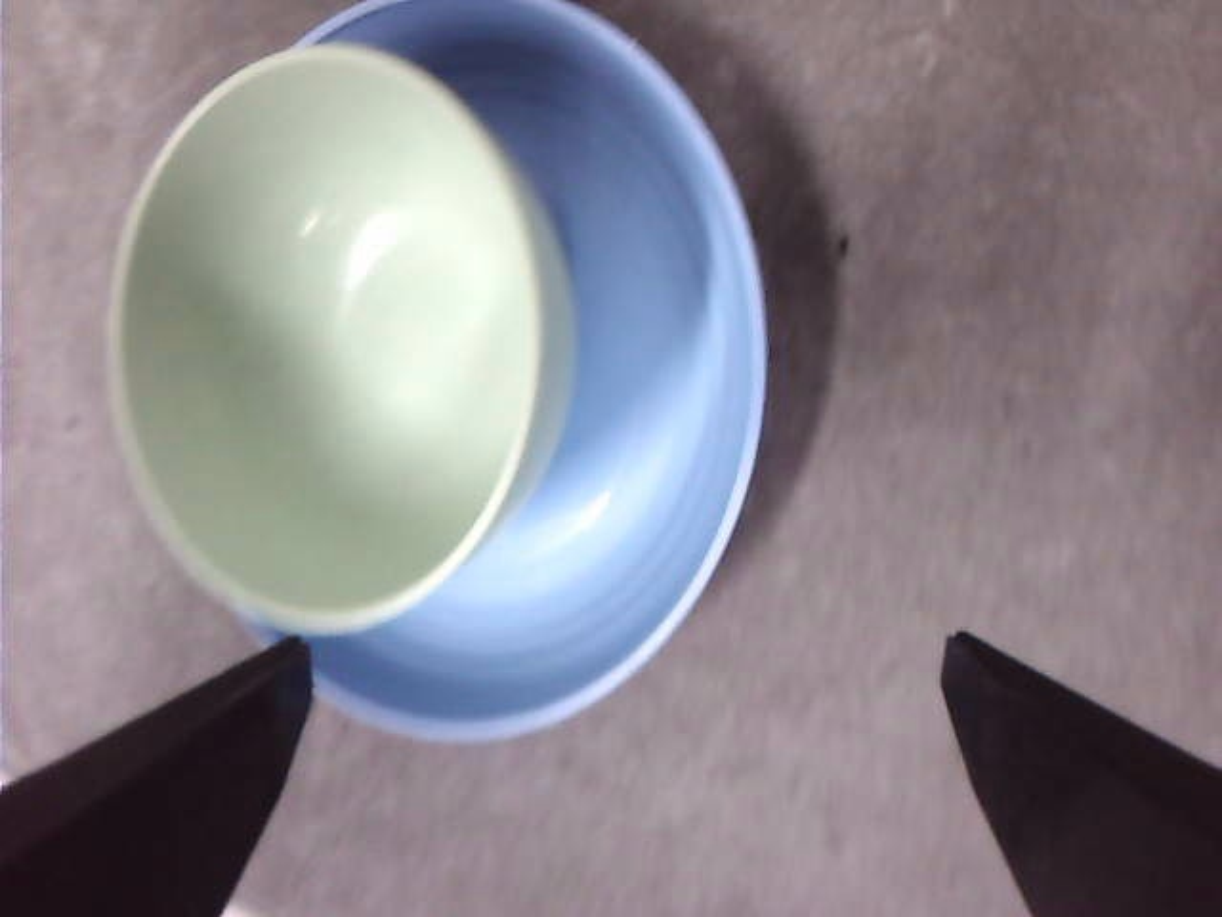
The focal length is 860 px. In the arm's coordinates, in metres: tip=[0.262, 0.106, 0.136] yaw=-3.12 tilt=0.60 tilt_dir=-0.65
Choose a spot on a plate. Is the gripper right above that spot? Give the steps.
Plate: at (583, 583)
Where the gripper would land: (829, 569)
Error right in the picture: about -0.068 m
Error up in the picture: about -0.009 m
Picture right, in the arm's axes = (cos(yaw), sin(yaw)) = (cos(-3.12), sin(-3.12)) = (-1.000, -0.022)
Picture up, in the arm's axes = (-sin(yaw), cos(yaw)) = (0.022, -1.000)
Move = error right * picture right + error up * picture up = -0.068 * (-1.000, -0.022) + (-0.009) * (0.022, -1.000) = (0.068, 0.010) m
Target = tip + move = (0.262, 0.106) + (0.068, 0.010) = (0.330, 0.116) m
Length of the move = sqrt(0.068^2 + 0.010^2) = 0.069 m
Lined up (within 0.02 m)? 0.069 >= 0.02, so no
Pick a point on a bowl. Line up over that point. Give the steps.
Bowl: at (340, 319)
Where the gripper would land: (829, 569)
Error right in the picture: about -0.151 m
Error up in the picture: about 0.069 m
Picture right, in the arm's axes = (cos(yaw), sin(yaw)) = (cos(-3.12), sin(-3.12)) = (-1.000, -0.022)
Picture up, in the arm's axes = (-sin(yaw), cos(yaw)) = (0.022, -1.000)
Move = error right * picture right + error up * picture up = -0.151 * (-1.000, -0.022) + 0.069 * (0.022, -1.000) = (0.153, -0.066) m
Target = tip + move = (0.262, 0.106) + (0.153, -0.066) = (0.415, 0.040) m
Length of the move = sqrt(0.153^2 + (-0.066)^2) = 0.167 m
Already lined up (within 0.02 m)? 0.167 >= 0.02, so no
